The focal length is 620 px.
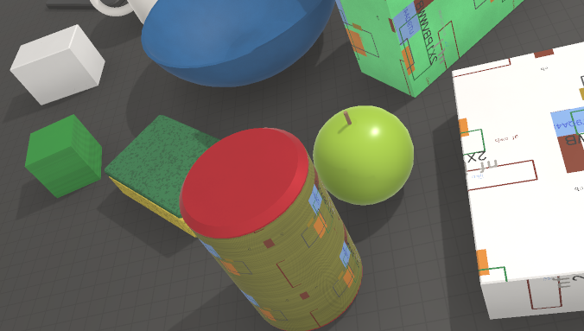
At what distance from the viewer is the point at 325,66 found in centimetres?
53.8

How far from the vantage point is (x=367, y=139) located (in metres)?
0.379

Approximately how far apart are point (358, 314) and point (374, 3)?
20.9 centimetres

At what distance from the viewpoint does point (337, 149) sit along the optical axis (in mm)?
384

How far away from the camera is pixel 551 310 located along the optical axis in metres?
0.324

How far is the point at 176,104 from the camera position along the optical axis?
58.3 centimetres

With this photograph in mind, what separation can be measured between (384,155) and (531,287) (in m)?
0.116

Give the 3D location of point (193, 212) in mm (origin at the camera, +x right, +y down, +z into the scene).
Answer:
(-50, 24, 315)

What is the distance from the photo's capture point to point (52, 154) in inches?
20.48

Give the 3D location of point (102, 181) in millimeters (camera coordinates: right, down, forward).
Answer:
(-168, 14, 546)

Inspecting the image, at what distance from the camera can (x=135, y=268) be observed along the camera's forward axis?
1.511ft

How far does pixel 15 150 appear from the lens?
2.077ft

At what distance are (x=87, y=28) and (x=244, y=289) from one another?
52.9 cm

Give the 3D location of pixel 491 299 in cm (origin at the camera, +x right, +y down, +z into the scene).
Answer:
(10.4, 7.0, 32.1)

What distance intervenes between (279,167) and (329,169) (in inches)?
3.17

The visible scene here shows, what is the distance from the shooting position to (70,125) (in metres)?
0.540
